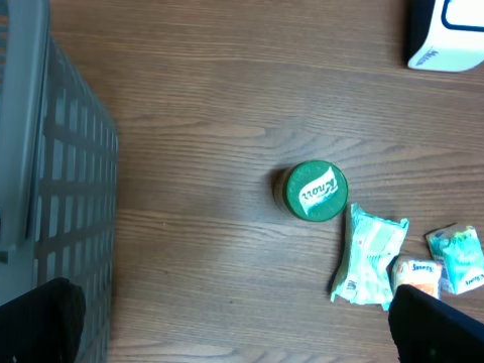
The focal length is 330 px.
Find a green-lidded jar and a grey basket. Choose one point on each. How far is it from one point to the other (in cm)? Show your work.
Green-lidded jar: at (311, 188), depth ≈ 33.6 cm
Grey basket: at (13, 135), depth ≈ 14.8 cm
Gap in the image plane ≈ 18.2 cm
Depth gap = 33.6 − 14.8 = 18.8 cm
Total distance = √(gap in the image plane² + depth gap²) = √(18.2² + 18.8²) = 26.2 cm
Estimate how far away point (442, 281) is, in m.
0.41
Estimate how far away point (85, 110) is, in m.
0.26
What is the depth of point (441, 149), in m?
0.43
